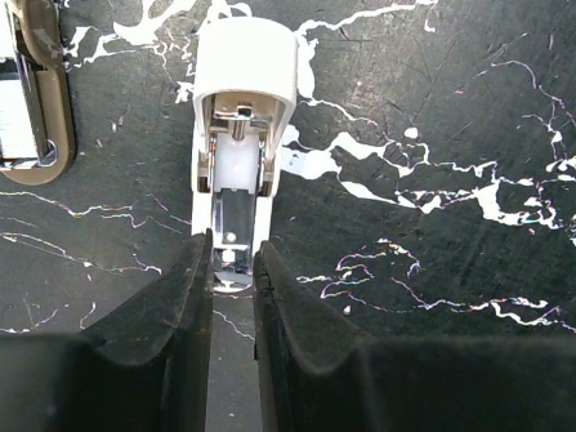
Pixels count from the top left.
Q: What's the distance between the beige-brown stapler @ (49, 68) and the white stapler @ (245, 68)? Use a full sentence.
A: The segment joining the beige-brown stapler @ (49, 68) and the white stapler @ (245, 68) has a length of 8.5cm.
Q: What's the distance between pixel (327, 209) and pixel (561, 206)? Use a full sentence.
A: The segment joining pixel (327, 209) and pixel (561, 206) has a length of 8.6cm.
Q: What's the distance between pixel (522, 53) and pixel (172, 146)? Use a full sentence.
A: The segment joining pixel (522, 53) and pixel (172, 146) has a length of 12.2cm.
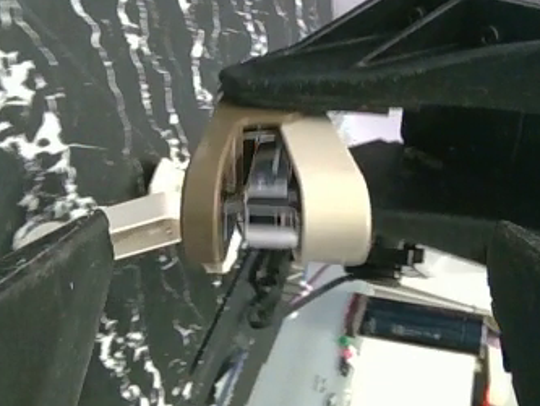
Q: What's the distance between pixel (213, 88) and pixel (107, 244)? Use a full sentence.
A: The segment joining pixel (213, 88) and pixel (107, 244) has a length of 33.9cm.
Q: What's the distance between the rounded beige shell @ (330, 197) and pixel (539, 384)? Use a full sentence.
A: The segment joining the rounded beige shell @ (330, 197) and pixel (539, 384) has a length of 5.6cm.
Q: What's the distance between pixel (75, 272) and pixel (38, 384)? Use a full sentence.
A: The segment joining pixel (75, 272) and pixel (38, 384) has a length of 2.4cm.
